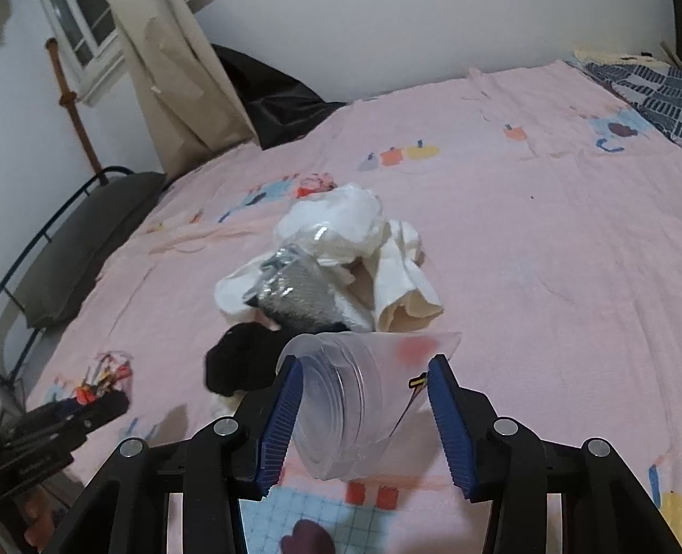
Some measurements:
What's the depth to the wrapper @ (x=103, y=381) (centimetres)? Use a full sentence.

The depth of the wrapper @ (x=103, y=381) is 18.4 centimetres.

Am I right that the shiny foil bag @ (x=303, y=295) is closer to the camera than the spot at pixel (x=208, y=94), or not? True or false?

true

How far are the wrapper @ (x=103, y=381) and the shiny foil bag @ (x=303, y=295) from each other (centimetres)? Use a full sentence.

The distance separating the wrapper @ (x=103, y=381) and the shiny foil bag @ (x=303, y=295) is roughly 16.3 centimetres.

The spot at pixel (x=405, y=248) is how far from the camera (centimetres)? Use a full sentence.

The range from the camera to the spot at pixel (x=405, y=248) is 25.9 centimetres.

